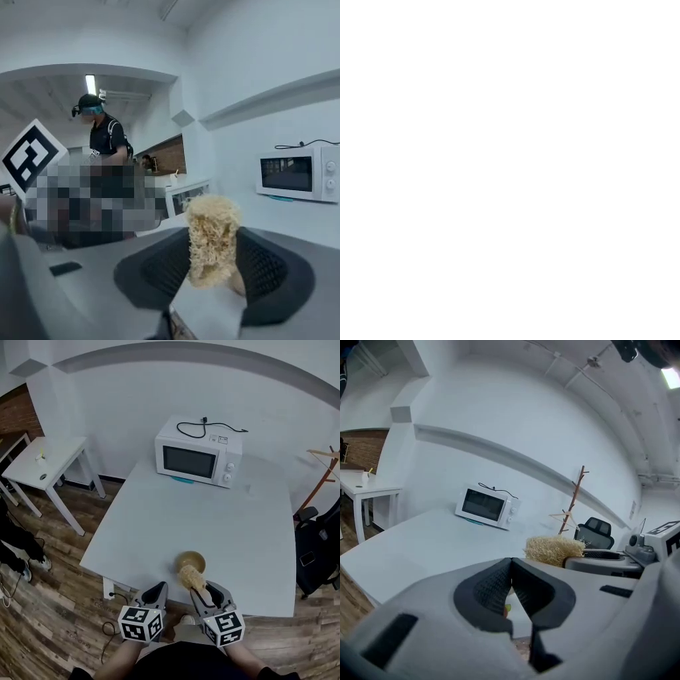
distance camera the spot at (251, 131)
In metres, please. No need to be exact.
roughly 1.1 m
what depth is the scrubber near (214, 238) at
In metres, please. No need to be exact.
roughly 0.1 m
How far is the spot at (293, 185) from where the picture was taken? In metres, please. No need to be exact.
roughly 0.4 m
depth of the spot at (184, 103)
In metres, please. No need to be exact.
roughly 1.5 m
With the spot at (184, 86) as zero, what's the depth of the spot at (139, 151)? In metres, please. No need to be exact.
roughly 3.6 m
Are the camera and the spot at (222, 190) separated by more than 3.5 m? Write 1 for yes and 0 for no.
0
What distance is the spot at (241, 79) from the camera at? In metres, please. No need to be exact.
roughly 0.9 m
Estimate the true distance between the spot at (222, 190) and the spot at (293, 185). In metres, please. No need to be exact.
roughly 1.2 m
